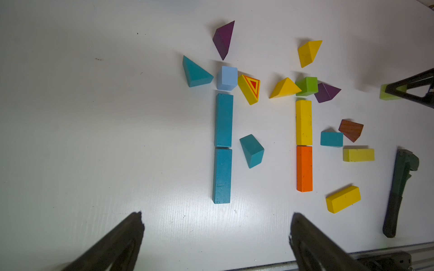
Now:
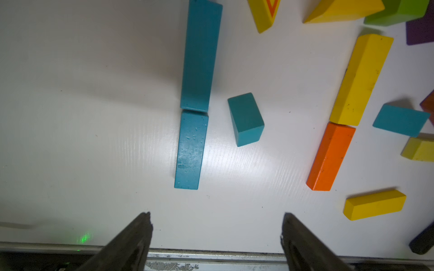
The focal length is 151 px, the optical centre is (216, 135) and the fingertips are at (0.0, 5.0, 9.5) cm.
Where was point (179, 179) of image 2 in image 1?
[217, 196]
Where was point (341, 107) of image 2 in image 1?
[299, 135]
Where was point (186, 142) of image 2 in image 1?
[220, 168]
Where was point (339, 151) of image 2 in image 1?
[308, 161]
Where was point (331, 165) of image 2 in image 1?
[307, 171]
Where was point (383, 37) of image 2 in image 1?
[306, 100]
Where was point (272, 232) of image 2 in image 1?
[283, 237]
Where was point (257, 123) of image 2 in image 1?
[260, 149]
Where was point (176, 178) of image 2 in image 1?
[215, 195]
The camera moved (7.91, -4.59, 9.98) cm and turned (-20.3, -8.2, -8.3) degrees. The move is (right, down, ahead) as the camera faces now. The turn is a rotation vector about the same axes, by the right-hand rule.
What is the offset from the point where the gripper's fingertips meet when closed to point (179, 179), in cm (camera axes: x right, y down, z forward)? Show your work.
Same point in image 1: (217, 196)
Lens distortion: small
Without the rotation = (217, 196) rotated by (20.3, 8.2, 8.3) degrees = (234, 141)
Parallax in x = 234 − 179 = 55 px
Pixels from centre = 234 − 216 = 18 px
Depth = (focal length × move right − pixels from centre × move ahead) / parallax = (151 × 7.91 − 18 × 9.98) / 55 = (1194.41 − 179.64) / 55 = 1014.77 / 55 = 18.5 cm
Right of the camera ≈ -4.5 cm
Down from the camera ≈ 5.0 cm
Offset = (right, down, depth) − fingertips = (-4.5, 5.0, 18.5) − (0.0, 5.0, 9.5) = (-4.5, 0.0, 9.0) cm
Is that point where the fingertips would close? no
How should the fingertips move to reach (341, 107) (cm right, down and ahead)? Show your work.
Same point in image 1: (299, 135)
Lens distortion: small, but non-square pixels can throw off triangulation
Depth by eye ≈ 18.0 cm
Right of the camera ≈ 14.8 cm
Down from the camera ≈ -3.1 cm
Offset = (right, down, depth) − fingertips = (14.8, -3.1, 18.0) − (0.0, 5.0, 9.5) = (14.8, -8.1, 8.5) cm
Is that point where the fingertips would close? no
